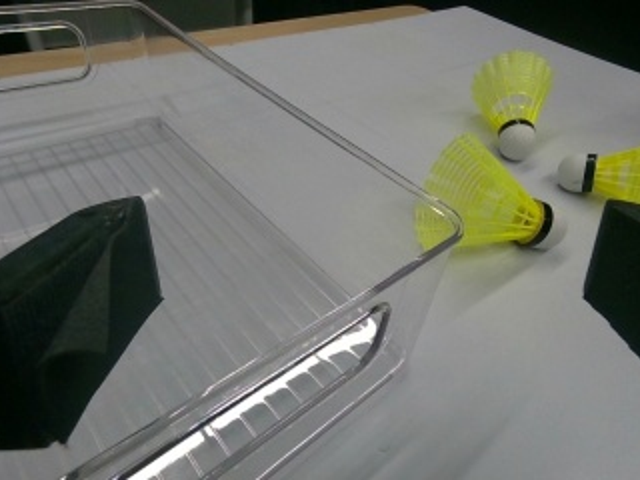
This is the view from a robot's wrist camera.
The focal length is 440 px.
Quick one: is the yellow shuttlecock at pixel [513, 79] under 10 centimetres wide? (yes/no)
Yes.
